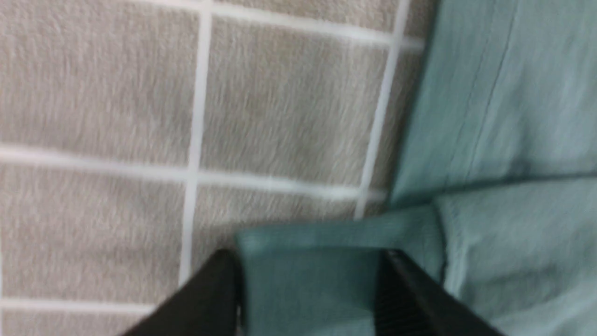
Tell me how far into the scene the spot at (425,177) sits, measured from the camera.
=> 0.121 m
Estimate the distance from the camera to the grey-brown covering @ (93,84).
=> 0.105 m
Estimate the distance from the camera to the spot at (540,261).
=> 0.130 m
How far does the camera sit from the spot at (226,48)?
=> 0.107 m
